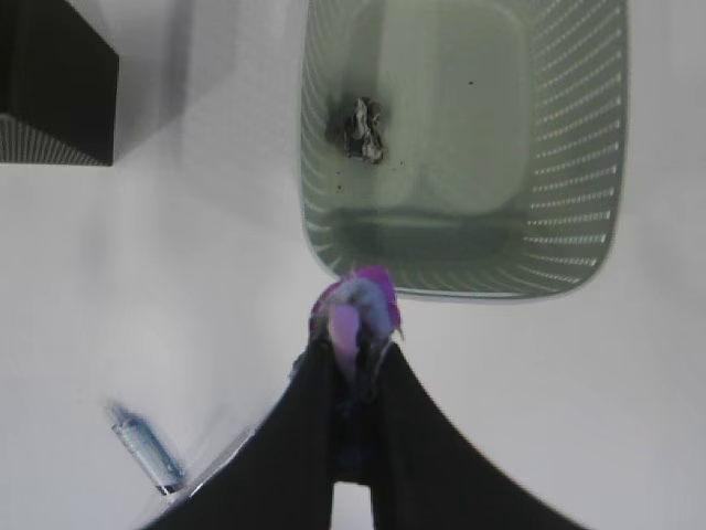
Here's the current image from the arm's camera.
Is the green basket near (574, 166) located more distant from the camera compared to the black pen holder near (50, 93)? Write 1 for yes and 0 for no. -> 1
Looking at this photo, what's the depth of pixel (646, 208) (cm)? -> 34.8 cm.
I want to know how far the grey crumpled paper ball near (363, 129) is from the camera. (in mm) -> 326 mm.
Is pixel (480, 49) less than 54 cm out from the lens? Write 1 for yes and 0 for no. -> 1
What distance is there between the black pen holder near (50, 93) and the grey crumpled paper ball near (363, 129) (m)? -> 0.164 m.
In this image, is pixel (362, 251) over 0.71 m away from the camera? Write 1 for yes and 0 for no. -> 0
